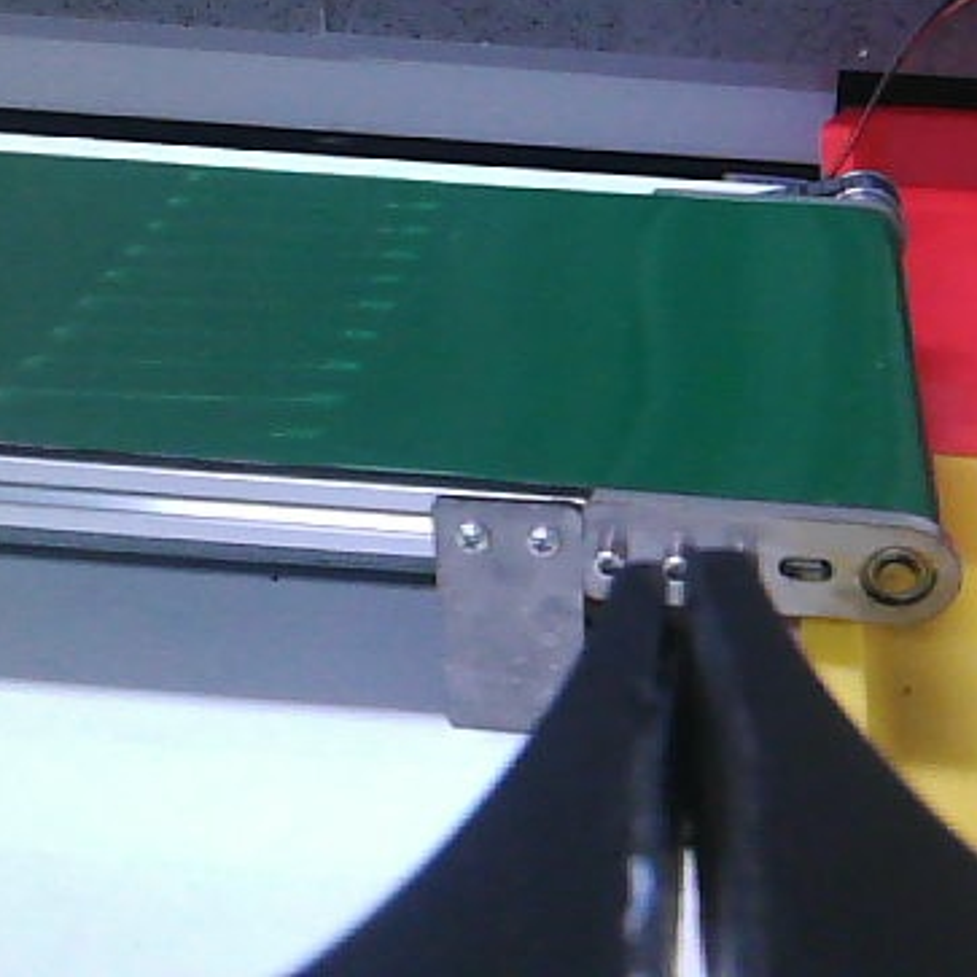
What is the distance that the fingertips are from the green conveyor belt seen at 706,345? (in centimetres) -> 23.0 centimetres
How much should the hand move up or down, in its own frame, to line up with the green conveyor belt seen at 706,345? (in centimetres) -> 6.1 centimetres down
